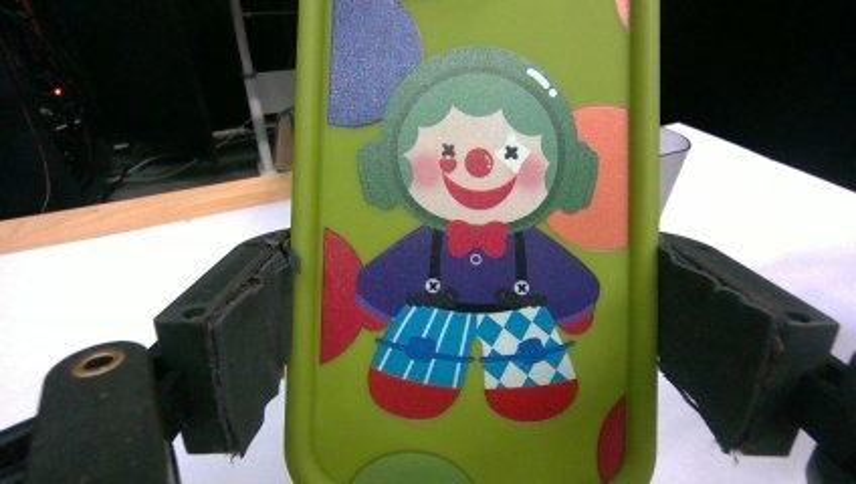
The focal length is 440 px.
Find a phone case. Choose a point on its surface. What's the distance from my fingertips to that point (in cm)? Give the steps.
Where the fingertips would meet: at (465, 271), depth ≈ 11.4 cm
Phone case: at (473, 366), depth ≈ 8.5 cm
Forward = object depth - fingertip depth = 8.5 - 11.4 = -2.9 cm
Right of the fingertips ≈ -0.1 cm
Down from the fingertips ≈ 1.7 cm
Distance = √(forward² + right² + down²) = √((-2.9)² + (-0.1)² + 1.7²) = 3.4 cm
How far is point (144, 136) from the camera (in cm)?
159.4
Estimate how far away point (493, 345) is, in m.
0.085
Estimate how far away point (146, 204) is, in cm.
41.8
